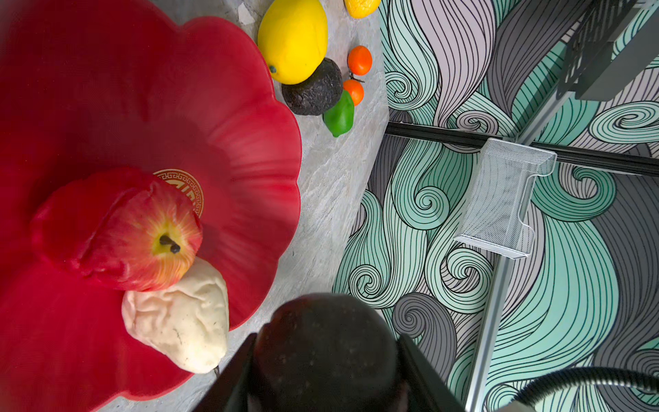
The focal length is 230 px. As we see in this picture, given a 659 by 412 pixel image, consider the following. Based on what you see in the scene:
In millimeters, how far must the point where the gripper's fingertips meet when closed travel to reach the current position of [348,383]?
31

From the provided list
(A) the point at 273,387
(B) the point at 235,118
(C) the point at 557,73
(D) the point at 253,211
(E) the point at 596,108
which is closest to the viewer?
(A) the point at 273,387

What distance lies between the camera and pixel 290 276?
42.5 cm

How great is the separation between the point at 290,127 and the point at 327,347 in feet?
0.681

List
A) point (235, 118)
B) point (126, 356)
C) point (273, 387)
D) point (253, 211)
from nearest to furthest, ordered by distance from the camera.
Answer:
point (273, 387)
point (126, 356)
point (235, 118)
point (253, 211)

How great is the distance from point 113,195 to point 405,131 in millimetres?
823

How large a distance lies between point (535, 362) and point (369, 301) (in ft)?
1.355

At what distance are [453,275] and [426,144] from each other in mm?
400

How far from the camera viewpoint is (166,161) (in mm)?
182

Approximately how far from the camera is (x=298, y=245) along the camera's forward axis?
0.422 meters

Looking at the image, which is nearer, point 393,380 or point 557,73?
point 393,380

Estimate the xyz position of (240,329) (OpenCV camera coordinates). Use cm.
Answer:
(-11.9, 15.6, 32.8)

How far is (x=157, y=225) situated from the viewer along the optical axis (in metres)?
0.124

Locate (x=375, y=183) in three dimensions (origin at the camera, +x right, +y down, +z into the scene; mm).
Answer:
(175, -91, 796)

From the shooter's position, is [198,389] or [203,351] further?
[198,389]

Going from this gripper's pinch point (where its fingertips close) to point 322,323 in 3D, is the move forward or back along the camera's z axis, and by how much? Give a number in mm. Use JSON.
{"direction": "back", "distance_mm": 19}

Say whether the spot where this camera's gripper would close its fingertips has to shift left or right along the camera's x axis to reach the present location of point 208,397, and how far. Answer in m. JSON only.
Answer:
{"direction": "left", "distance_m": 0.031}

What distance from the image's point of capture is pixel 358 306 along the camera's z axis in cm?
8.1

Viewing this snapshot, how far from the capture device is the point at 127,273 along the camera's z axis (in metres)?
0.114

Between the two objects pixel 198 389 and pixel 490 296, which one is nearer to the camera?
pixel 198 389

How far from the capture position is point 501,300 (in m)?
0.588

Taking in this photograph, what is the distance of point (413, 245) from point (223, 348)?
63.1 cm

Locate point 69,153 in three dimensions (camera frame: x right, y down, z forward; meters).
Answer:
(-0.142, -0.031, 0.129)

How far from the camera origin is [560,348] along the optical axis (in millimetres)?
552

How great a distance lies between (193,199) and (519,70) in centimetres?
68.3

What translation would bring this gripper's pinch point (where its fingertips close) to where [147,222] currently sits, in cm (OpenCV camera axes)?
(-9.1, -4.6, 2.6)

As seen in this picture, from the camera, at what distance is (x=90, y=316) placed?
15.2 centimetres
